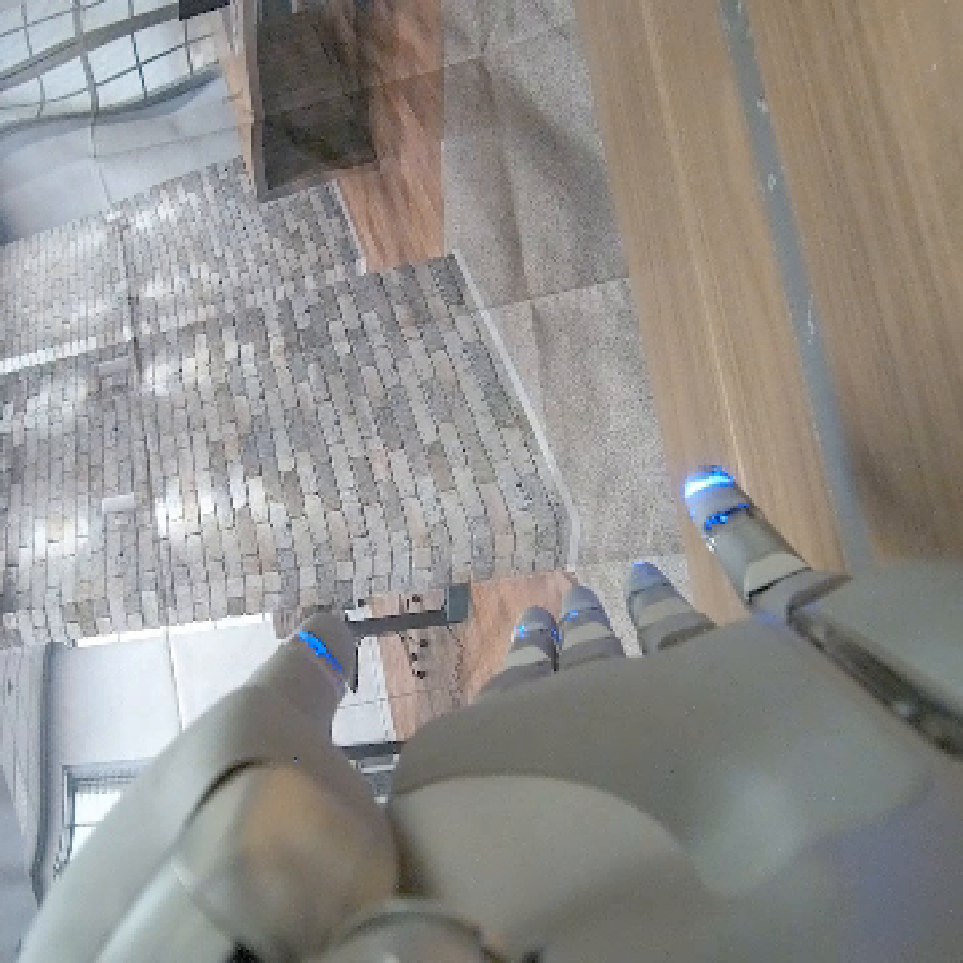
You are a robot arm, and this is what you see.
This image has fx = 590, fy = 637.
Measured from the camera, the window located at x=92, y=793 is 25 inches away.
